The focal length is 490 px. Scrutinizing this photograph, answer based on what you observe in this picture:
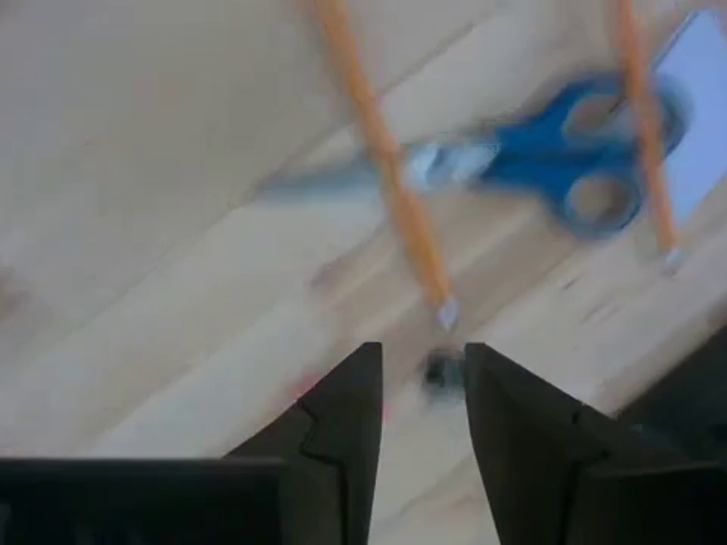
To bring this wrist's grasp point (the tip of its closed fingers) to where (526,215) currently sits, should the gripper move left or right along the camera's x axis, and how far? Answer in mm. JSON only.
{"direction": "right", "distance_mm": 65}

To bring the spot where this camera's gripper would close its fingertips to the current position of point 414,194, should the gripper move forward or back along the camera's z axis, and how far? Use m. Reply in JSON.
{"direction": "forward", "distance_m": 0.106}

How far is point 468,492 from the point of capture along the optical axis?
0.995 ft

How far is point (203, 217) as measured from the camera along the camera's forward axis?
0.643 feet

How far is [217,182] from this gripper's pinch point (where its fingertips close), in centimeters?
12.2

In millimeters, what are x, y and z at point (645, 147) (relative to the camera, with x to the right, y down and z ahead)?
(127, -56, 216)

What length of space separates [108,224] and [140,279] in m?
0.025

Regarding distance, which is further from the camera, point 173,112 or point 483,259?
point 483,259

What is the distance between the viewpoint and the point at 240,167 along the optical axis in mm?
192

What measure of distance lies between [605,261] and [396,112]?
0.468ft

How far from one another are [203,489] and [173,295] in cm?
18.2

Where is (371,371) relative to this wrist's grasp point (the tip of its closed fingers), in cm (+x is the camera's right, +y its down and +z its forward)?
(-1.2, -0.1, -2.1)

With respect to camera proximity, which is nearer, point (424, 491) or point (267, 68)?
point (267, 68)

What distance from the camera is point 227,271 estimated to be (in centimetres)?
20.7

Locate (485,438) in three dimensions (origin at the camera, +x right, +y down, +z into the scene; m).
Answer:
(0.022, 0.030, 0.089)

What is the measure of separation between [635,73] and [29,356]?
285 millimetres

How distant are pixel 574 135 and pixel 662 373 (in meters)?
0.186

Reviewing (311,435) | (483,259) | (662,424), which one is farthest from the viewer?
(662,424)

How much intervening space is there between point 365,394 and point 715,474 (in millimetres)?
50

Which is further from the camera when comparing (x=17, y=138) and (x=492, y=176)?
(x=492, y=176)

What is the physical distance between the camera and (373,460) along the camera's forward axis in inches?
3.37

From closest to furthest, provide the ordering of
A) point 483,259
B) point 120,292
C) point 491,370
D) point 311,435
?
point 311,435 < point 491,370 < point 120,292 < point 483,259

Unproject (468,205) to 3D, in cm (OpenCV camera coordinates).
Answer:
(4.8, -3.1, 22.4)

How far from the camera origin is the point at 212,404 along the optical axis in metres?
0.230

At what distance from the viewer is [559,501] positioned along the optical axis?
0.062 meters

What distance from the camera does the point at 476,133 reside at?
211mm

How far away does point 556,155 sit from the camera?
0.212 m
